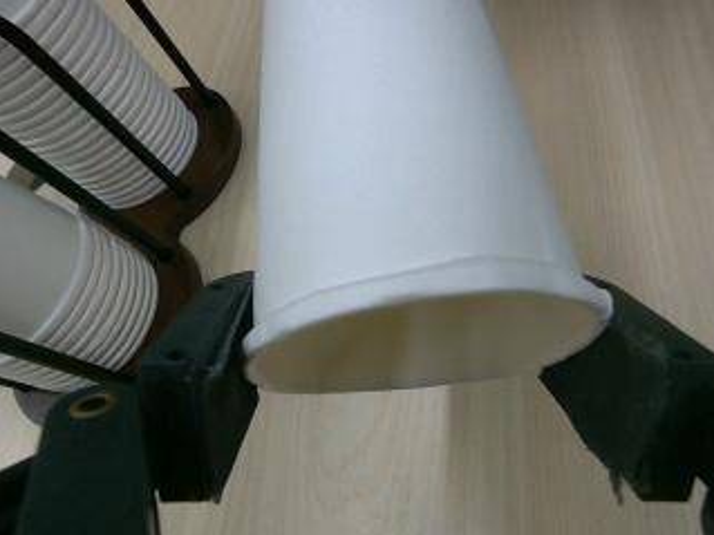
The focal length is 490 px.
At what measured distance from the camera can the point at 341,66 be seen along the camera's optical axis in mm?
70

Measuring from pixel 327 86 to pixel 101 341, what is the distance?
0.580 feet

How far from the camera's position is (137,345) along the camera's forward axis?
0.716ft

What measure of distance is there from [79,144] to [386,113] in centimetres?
21.0

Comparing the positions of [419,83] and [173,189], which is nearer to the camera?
[419,83]

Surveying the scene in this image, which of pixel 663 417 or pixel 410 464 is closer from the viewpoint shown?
pixel 663 417

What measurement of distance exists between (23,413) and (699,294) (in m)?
0.29

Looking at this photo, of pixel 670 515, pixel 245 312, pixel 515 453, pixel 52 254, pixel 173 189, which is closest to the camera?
pixel 245 312

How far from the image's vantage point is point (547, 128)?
21.6 centimetres

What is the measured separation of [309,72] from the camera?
0.237ft

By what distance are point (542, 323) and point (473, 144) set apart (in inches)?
1.14

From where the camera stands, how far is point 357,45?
0.231 feet

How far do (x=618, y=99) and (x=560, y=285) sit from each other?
193 mm

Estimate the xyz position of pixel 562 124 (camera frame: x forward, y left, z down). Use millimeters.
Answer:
(215, -92, -64)

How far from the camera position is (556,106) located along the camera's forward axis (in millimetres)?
220

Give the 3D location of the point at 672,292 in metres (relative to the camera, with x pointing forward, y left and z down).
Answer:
(0.170, -0.112, 0.009)

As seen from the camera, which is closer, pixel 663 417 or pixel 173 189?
pixel 663 417

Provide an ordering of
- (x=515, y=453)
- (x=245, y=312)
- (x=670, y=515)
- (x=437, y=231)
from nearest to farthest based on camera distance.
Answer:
(x=437, y=231) → (x=245, y=312) → (x=670, y=515) → (x=515, y=453)

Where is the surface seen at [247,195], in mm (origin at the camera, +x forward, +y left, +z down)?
(259, 58, -38)

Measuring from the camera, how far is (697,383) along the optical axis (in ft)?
0.21

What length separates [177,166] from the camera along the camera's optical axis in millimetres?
262

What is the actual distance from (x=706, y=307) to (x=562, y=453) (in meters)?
0.07

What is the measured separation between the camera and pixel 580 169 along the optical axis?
203 mm
